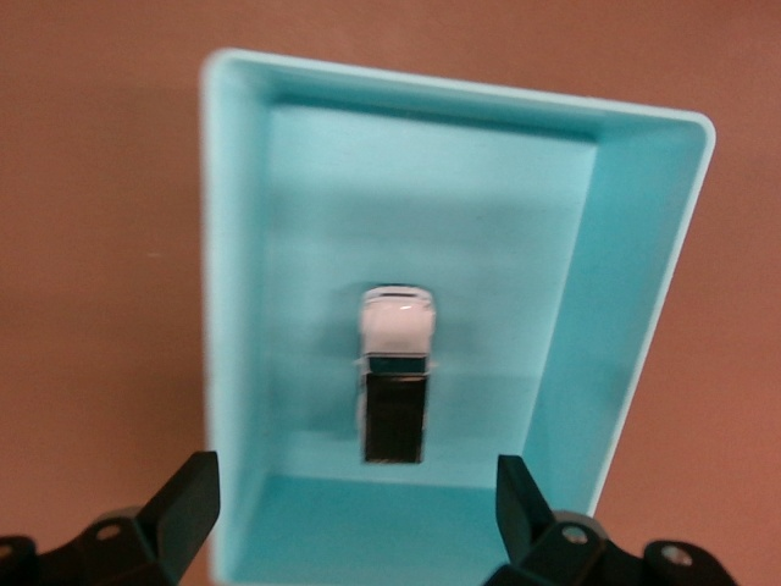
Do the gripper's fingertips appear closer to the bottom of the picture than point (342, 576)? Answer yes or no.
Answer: no
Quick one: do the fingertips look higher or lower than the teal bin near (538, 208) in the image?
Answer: lower
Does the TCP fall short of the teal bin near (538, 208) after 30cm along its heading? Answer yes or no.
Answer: no
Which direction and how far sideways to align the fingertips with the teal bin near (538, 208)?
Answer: 4.5in to the right
